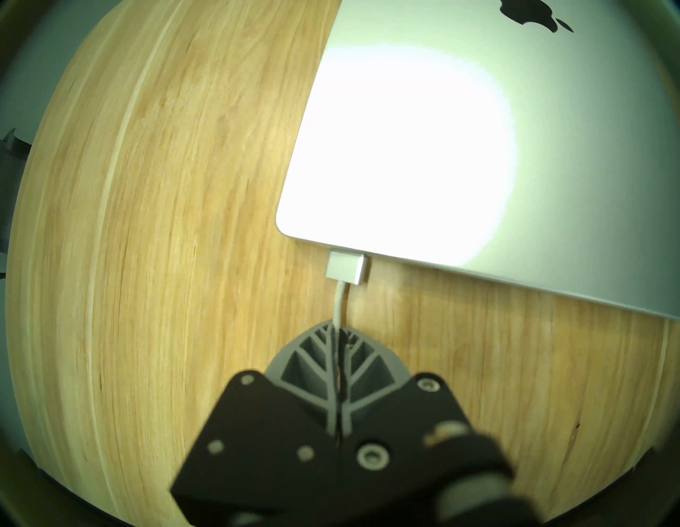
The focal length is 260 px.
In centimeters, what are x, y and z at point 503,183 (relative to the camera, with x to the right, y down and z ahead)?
(6.7, -2.9, 9.7)

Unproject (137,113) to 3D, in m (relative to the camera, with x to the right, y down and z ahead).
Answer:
(-0.161, -0.117, 0.178)

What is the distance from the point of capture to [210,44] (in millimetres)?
170

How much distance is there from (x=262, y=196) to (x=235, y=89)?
0.267ft

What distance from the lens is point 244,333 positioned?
0.131 meters

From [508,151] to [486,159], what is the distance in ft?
0.034

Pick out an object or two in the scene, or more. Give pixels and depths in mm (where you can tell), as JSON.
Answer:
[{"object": "MacBook", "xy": [460, 147], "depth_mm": 102}, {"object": "charging cable", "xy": [339, 302]}]

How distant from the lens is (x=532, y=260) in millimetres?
91

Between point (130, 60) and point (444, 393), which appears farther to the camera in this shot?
point (130, 60)

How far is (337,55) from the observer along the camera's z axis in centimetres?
12.2

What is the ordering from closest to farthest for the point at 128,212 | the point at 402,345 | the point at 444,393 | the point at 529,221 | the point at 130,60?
1. the point at 444,393
2. the point at 529,221
3. the point at 402,345
4. the point at 128,212
5. the point at 130,60

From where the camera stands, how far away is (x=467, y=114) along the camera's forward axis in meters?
0.103

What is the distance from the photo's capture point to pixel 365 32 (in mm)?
120

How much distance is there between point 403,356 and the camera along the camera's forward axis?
0.112 meters

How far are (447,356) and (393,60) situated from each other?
0.460 ft

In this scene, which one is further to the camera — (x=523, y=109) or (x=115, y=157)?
(x=115, y=157)

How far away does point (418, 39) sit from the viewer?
0.113 m

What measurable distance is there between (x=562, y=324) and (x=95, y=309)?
28.4 centimetres
